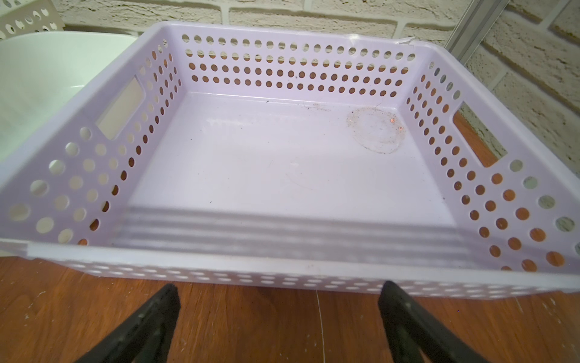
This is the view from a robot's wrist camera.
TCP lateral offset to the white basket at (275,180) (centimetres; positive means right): -0.7
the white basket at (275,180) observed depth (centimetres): 20.8
